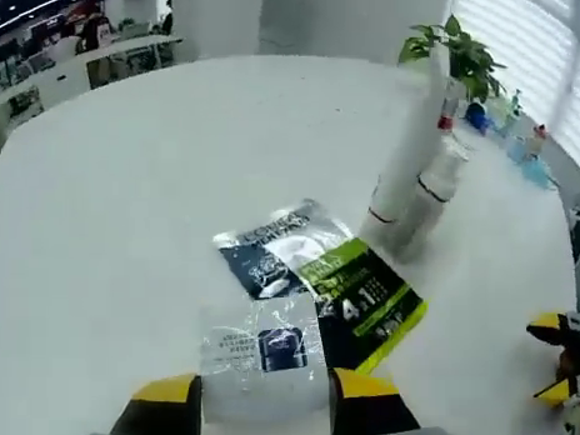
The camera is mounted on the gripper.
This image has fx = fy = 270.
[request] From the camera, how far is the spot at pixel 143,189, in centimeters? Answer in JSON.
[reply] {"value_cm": 24.9}
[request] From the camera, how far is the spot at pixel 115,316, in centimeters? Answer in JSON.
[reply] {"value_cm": 15.0}
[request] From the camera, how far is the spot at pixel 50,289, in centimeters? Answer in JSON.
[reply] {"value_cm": 14.9}
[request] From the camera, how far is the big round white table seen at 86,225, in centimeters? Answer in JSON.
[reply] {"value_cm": 20.4}
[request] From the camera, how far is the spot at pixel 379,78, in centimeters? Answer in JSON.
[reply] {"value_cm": 88.5}
